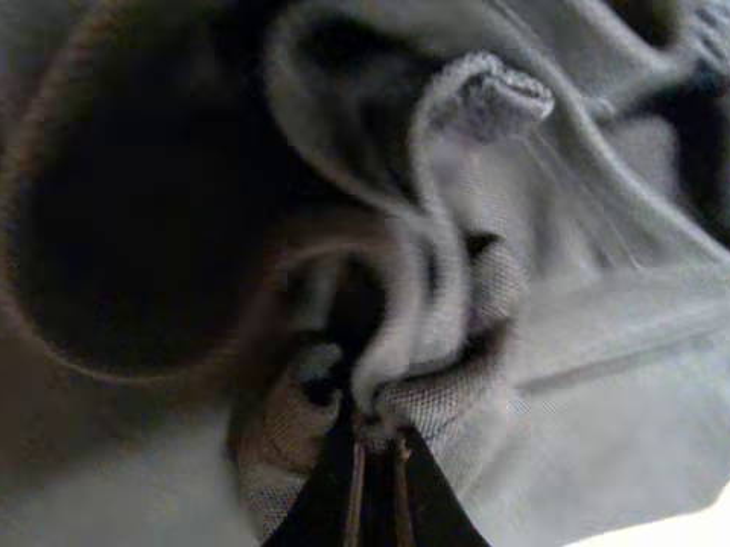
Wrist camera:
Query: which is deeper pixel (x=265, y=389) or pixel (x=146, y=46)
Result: Pixel (x=265, y=389)
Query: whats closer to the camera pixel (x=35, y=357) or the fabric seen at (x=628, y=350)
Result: Pixel (x=35, y=357)
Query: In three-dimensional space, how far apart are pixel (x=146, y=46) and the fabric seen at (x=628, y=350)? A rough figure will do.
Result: 13 centimetres
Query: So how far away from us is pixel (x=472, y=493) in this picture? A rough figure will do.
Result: 15 centimetres
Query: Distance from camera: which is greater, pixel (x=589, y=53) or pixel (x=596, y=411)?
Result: Pixel (x=596, y=411)
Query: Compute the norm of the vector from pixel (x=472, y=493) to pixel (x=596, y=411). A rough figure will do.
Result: 4 centimetres
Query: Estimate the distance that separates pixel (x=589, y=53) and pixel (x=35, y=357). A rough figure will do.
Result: 13 centimetres
